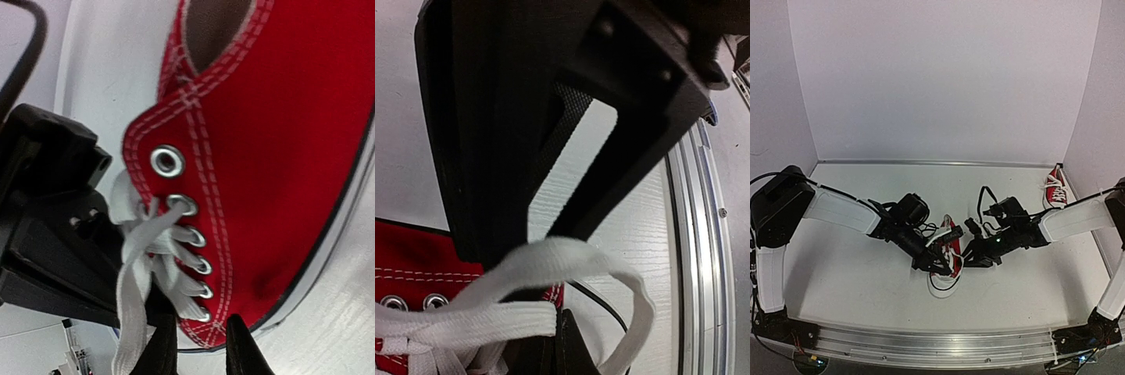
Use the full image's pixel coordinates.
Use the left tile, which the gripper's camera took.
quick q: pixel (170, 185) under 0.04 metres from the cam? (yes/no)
no
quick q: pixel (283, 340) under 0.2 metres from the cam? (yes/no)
yes
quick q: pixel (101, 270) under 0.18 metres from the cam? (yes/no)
yes
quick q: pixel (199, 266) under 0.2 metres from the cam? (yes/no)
yes
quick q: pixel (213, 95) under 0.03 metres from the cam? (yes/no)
no
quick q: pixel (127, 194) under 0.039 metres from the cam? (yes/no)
no
